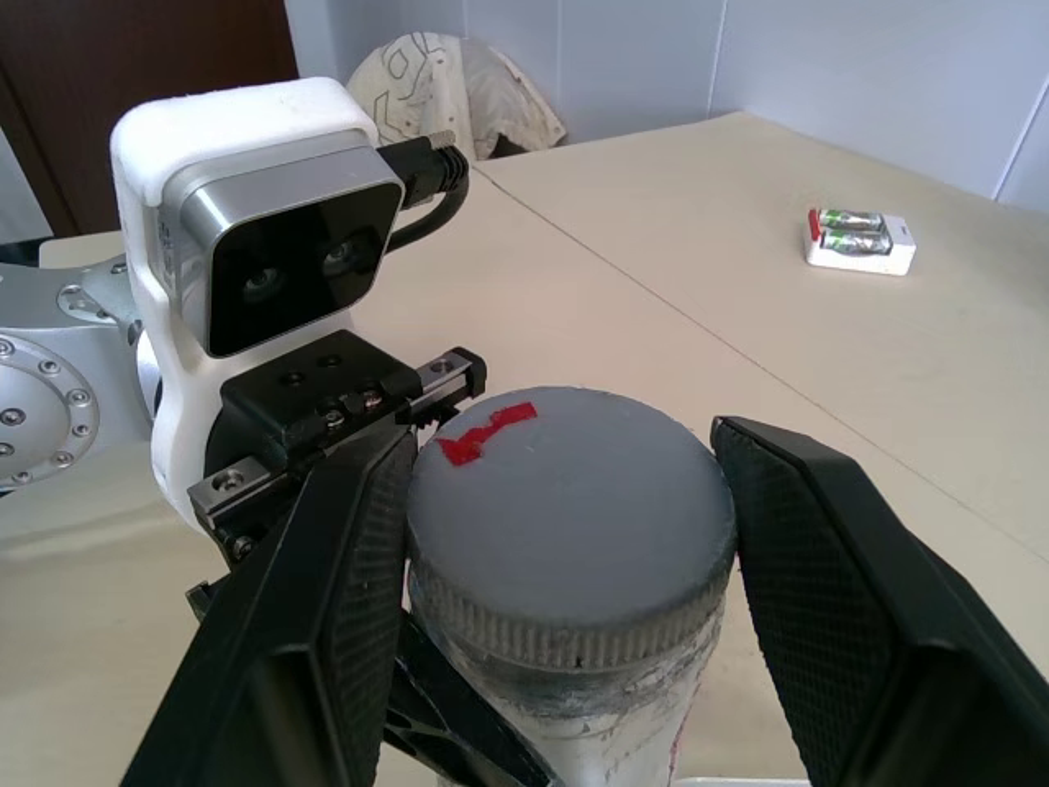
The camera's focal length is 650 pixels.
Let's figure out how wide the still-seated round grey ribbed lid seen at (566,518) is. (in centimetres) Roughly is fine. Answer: 4 centimetres
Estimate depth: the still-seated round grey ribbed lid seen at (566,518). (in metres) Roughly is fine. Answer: 0.09 metres
